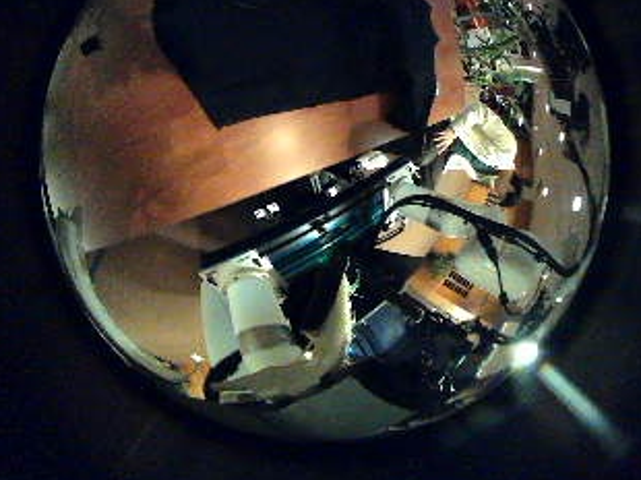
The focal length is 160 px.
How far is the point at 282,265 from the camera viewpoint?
1.196 ft

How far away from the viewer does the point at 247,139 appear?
0.139m

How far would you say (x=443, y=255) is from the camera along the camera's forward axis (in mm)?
3795

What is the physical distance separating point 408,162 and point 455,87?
397 millimetres

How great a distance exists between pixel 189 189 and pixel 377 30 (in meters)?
0.367

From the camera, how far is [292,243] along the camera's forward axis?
33.7 centimetres

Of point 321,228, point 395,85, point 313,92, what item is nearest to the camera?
point 313,92

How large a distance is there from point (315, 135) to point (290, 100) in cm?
5.9

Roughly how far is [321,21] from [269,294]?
1.467 feet

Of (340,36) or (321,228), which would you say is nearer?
(340,36)

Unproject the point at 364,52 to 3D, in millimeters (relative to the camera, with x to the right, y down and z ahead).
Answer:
(68, -251, 104)

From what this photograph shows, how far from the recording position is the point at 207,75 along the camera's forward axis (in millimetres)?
69

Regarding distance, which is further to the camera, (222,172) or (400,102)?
(400,102)

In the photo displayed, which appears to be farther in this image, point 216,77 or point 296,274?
point 296,274

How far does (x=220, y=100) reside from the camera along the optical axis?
9.2 cm

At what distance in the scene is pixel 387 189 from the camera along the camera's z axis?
38.7 centimetres

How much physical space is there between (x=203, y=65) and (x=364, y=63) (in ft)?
0.722

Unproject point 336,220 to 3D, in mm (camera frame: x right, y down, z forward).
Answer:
(35, -43, 360)

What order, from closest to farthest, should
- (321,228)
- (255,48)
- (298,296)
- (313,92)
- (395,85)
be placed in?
(255,48) < (313,92) < (395,85) < (321,228) < (298,296)

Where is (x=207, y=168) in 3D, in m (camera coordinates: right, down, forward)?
(-0.128, -0.064, 0.140)

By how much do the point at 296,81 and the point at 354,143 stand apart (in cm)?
13.0

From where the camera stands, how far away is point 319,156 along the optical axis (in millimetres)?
192

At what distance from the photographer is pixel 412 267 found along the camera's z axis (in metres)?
0.385
